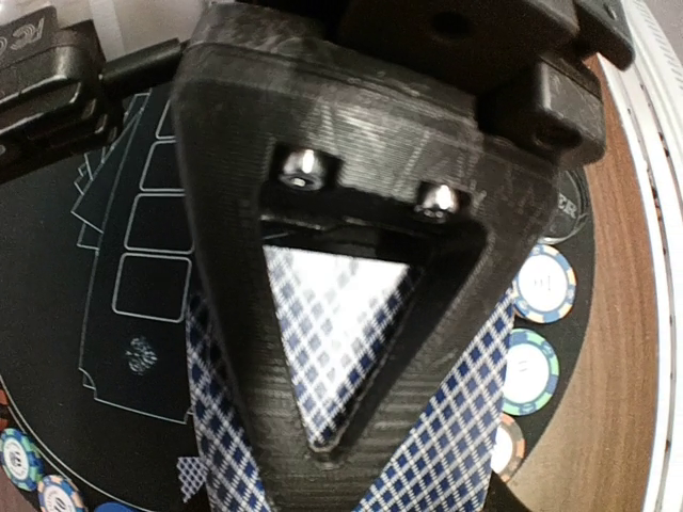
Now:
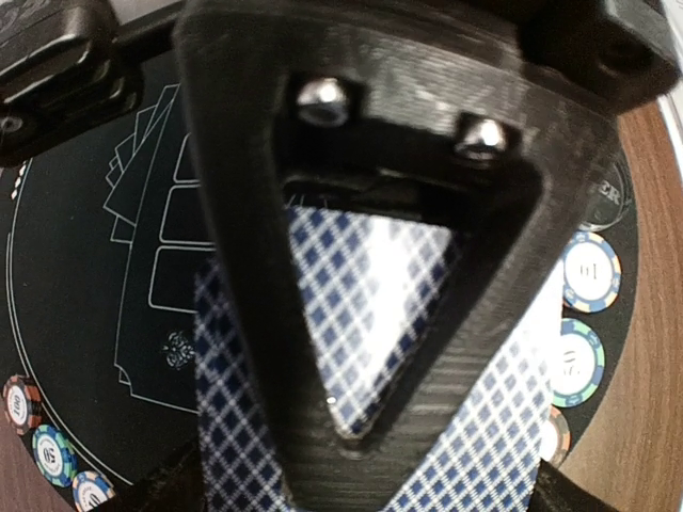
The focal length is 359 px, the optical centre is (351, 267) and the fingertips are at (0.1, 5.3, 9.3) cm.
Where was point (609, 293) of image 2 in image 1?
[564, 305]
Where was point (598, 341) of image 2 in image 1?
[551, 351]
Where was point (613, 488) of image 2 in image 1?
[571, 494]
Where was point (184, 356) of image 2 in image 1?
[146, 362]
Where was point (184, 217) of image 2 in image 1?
[149, 225]
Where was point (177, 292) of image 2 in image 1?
[142, 299]
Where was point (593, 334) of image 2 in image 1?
[547, 344]
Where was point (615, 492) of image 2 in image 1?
[573, 498]
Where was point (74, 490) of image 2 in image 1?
[39, 494]
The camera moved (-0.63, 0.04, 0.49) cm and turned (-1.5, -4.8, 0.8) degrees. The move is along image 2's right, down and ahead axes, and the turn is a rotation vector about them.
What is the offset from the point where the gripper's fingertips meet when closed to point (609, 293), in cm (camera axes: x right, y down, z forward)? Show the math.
Match in image 1: (564, 305)
Lens distortion: too large to triangulate
Depth ≈ 14.4 cm
Right of the camera ≈ 12.6 cm
Down from the camera ≈ 1.3 cm
From the fingertips = (right, down, depth) - fingertips = (12.6, 1.3, 14.4) - (0.1, 5.3, 9.3) = (12.5, -4.0, 5.1) cm
Between the fingers? no
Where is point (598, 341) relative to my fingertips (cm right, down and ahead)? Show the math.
Match in image 1: (551, 351)
Lens distortion: too large to triangulate
Depth ≈ 14.0 cm
Right of the camera ≈ 11.7 cm
Down from the camera ≈ 3.5 cm
From the fingertips = (right, down, depth) - fingertips = (11.7, 3.5, 14.0) - (0.1, 5.3, 9.3) = (11.6, -1.8, 4.7) cm
Between the fingers? no
